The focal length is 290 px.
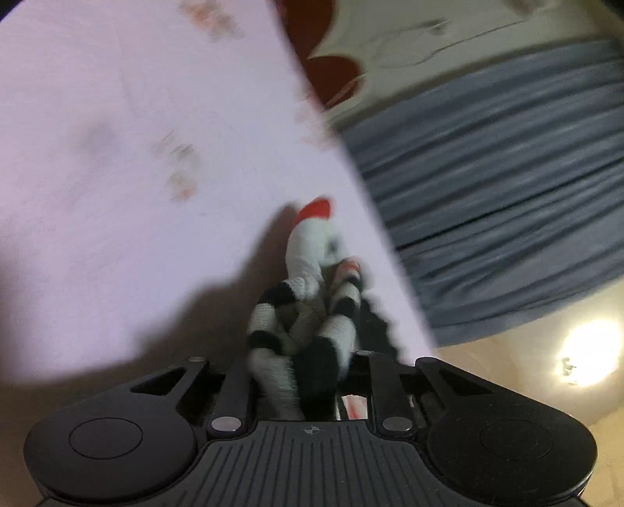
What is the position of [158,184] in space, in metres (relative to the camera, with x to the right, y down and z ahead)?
(-0.078, -0.043, 0.128)

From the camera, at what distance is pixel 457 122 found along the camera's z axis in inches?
50.03

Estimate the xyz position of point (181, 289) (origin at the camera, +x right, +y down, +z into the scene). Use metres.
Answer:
(-0.060, 0.009, 0.124)

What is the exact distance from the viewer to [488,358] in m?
1.713

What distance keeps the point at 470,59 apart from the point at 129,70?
5.897 ft

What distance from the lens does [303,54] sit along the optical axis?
1347 mm

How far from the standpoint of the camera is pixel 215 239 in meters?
0.154

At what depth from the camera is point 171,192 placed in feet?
0.443

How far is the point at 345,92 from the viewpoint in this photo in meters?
1.398

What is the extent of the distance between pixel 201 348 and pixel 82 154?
106mm

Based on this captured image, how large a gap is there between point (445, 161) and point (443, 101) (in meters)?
0.337

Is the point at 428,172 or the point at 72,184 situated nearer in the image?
the point at 72,184

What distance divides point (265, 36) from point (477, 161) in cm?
136.2

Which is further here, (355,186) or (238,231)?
(355,186)

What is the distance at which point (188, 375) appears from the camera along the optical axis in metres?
0.080

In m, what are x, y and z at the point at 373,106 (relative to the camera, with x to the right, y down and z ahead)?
(0.336, -0.905, 1.411)

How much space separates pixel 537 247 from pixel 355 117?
1.285 meters

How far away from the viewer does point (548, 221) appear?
126.4 centimetres

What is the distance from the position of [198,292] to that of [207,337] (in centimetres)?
2.2

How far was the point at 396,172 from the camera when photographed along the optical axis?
1.466 m

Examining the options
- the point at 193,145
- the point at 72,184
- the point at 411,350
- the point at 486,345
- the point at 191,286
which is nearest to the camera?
the point at 72,184

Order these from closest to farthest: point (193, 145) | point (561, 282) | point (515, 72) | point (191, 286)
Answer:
1. point (191, 286)
2. point (193, 145)
3. point (515, 72)
4. point (561, 282)

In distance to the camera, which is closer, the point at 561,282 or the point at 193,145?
the point at 193,145
